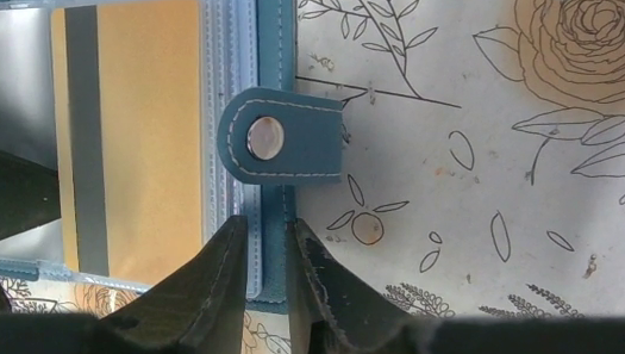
I want to know how far the spot at pixel (458, 57) is from the camera. In m, please. No need to be exact.
0.13 m

What's the z-distance of the spot at pixel (312, 35) from the camera (m)? No need to be exact.
0.14 m

Depth reading at the spot at pixel (213, 154) (m)? No need to be exact.
0.15 m

Using depth, how far is the spot at pixel (67, 35) from the spot at pixel (213, 154) (m)? No need to be exact.
0.06 m

Tell me how far it is between the spot at pixel (312, 35) and the spot at pixel (458, 57). In m, please. No need to be exact.
0.04 m

What is the distance between the camera and the spot at pixel (217, 103) (m)? No need to be exact.
0.14 m

So how far away from us is the spot at pixel (67, 35) in this picture (m)? No need to be exact.
0.15 m

Need depth of the spot at pixel (16, 53) from the camera. In m, please. No need to be exact.
0.16 m

